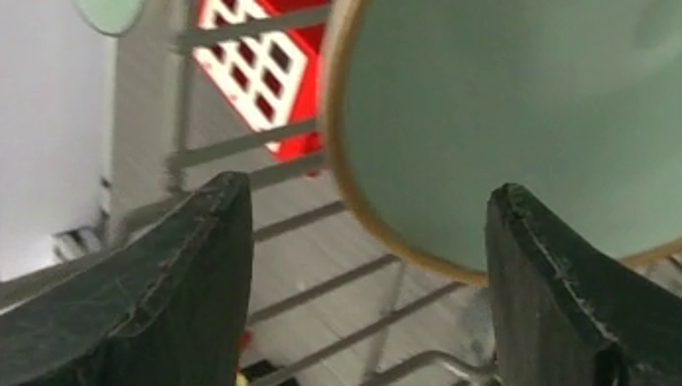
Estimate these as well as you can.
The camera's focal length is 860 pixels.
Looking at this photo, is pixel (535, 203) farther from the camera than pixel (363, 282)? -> no
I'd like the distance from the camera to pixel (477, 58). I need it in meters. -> 0.165
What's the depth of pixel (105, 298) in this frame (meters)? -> 0.093
